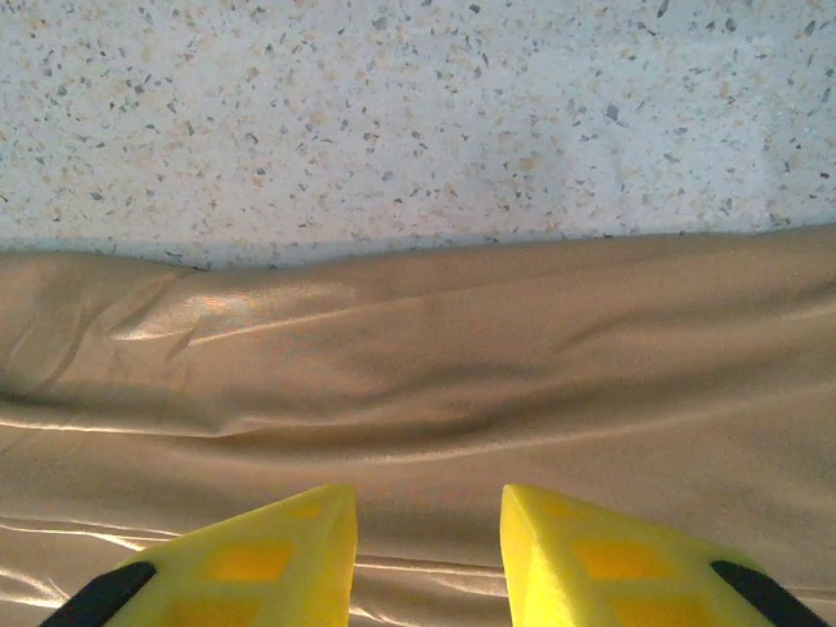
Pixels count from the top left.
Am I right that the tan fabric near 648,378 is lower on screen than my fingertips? no
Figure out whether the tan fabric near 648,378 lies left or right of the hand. right
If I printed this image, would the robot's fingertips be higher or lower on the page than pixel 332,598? higher
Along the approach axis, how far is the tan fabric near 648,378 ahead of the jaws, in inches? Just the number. 2.7
